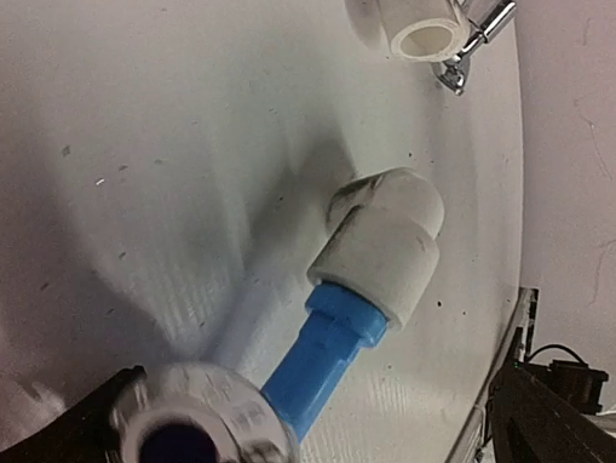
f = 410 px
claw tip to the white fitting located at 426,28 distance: 6.1 inches.
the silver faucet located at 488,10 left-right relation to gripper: Right.
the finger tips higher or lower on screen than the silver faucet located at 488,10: Lower.
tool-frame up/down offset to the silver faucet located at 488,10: Up by 3.4 inches.
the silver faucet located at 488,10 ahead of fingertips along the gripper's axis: 6.9 inches.
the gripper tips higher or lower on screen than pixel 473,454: Higher.
